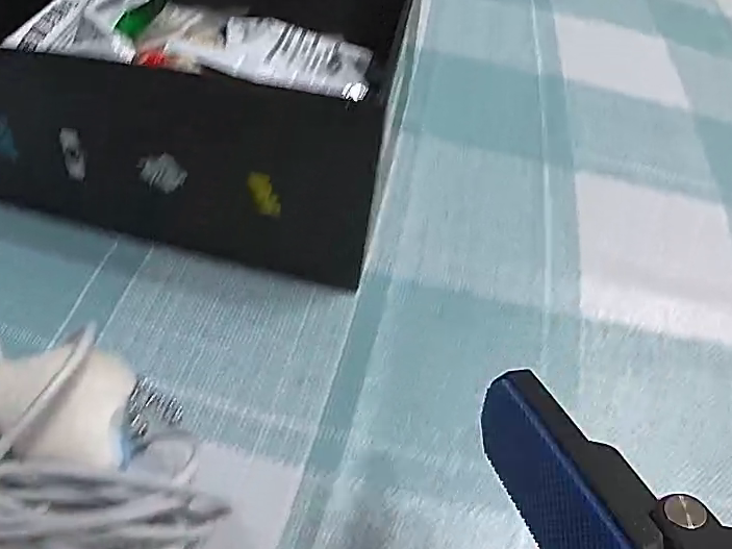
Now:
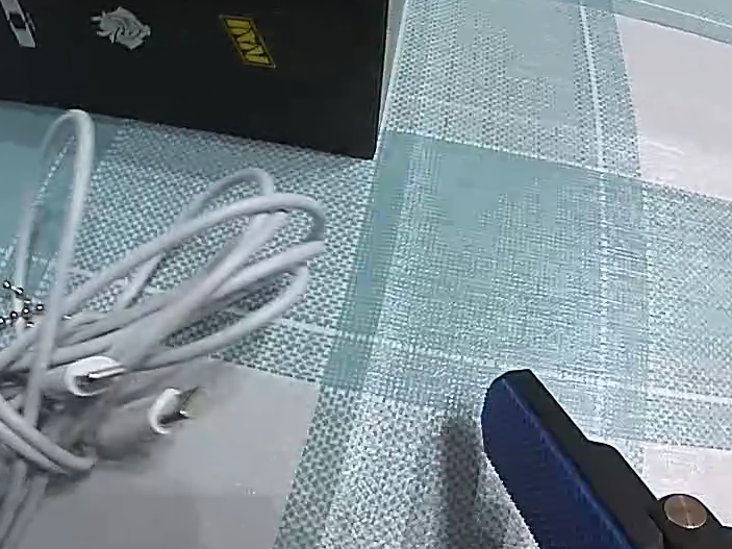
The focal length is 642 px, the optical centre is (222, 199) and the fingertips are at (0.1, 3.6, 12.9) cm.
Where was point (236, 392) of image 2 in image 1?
[234, 472]
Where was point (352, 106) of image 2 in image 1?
[342, 252]
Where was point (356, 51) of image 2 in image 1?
[349, 214]
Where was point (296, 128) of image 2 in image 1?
[294, 263]
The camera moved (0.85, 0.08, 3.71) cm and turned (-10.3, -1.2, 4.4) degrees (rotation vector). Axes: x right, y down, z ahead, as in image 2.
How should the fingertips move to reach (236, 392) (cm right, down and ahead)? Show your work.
Same point in image 1: (234, 472)
Lens distortion: too large to triangulate
Depth ≈ 13.4 cm
Right of the camera ≈ 0.3 cm
Down from the camera ≈ 4.2 cm
From the fingertips = (right, down, depth) - fingertips = (0.3, 4.2, 13.4) - (0.1, 3.6, 12.9) = (0.2, 0.6, 0.5) cm
Is that point where the fingertips would close? yes
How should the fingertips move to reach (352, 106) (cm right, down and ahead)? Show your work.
Same point in image 1: (342, 252)
Lens distortion: too large to triangulate
Depth ≈ 15.2 cm
Right of the camera = (x - centre x) · depth / focal length = (352 - 222) · 15.2 / 642 = 3.1 cm
Down from the camera = (y - centre y) · depth / focal length = (106 - 199) · 15.2 / 642 = -2.2 cm
From the fingertips = (right, down, depth) - fingertips = (3.1, -2.2, 15.2) - (0.1, 3.6, 12.9) = (3.0, -5.8, 2.3) cm
Is that point where the fingertips would close? no
